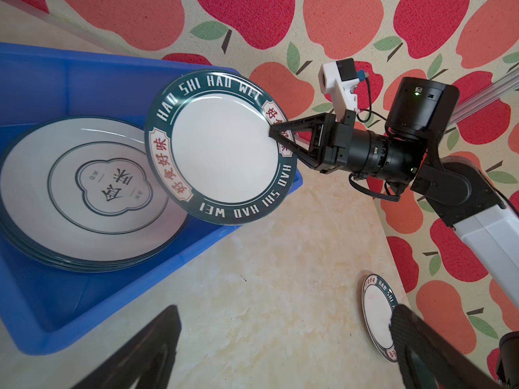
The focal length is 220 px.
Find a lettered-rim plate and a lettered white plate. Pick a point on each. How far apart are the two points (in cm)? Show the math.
Lettered-rim plate: at (190, 87), depth ≈ 25.3 cm
Lettered white plate: at (84, 208), depth ≈ 24.1 cm
Gap in the image plane ≈ 17.3 cm
Depth gap = 25.3 - 24.1 = 1.2 cm
Straight-line distance = √(gap in the image plane² + depth gap²) = √(17.3² + 1.2²) = 17.3 cm
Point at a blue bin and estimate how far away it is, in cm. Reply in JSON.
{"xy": [39, 84], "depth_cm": 22.6}
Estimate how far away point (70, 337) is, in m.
0.150
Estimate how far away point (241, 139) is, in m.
0.288
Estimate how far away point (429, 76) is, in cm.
61.1
